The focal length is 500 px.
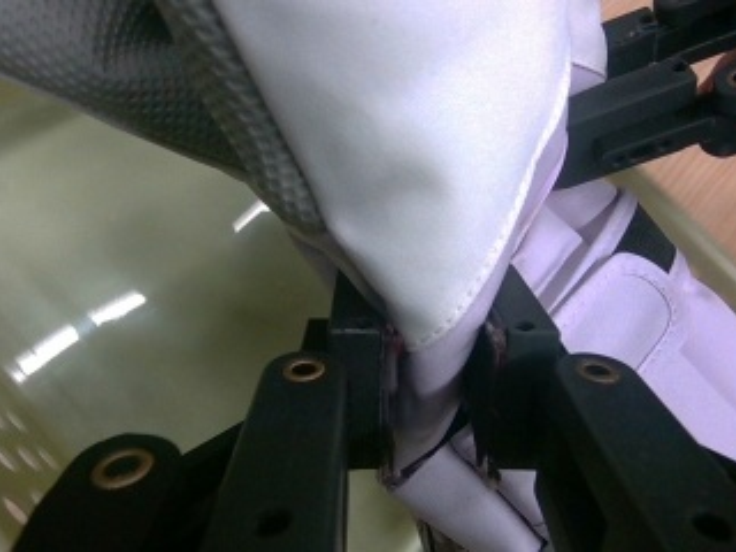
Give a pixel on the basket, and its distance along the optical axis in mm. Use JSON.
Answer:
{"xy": [26, 334], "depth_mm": 174}

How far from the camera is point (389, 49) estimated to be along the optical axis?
6.2cm

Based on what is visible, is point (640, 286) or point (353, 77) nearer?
point (353, 77)

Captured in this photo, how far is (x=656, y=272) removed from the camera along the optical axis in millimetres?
124

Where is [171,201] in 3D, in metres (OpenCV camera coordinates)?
(-0.082, -0.031, 0.210)

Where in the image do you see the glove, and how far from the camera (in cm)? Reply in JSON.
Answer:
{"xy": [428, 148], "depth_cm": 6.7}

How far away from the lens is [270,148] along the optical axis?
2.72 inches

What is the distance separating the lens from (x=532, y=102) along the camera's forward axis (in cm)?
7.3

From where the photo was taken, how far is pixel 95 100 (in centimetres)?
8.8

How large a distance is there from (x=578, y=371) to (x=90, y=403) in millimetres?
166

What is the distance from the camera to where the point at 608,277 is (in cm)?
12.0

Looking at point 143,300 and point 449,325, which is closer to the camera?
point 449,325

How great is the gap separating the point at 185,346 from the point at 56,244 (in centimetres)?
6.1

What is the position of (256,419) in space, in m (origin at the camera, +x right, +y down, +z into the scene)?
(-0.014, 0.018, 0.061)

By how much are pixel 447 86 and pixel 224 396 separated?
0.514 ft

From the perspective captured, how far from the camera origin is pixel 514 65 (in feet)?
0.229

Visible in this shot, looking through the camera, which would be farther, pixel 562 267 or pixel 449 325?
pixel 562 267

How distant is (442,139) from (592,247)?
0.245 ft

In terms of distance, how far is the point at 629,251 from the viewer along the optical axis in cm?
12.5
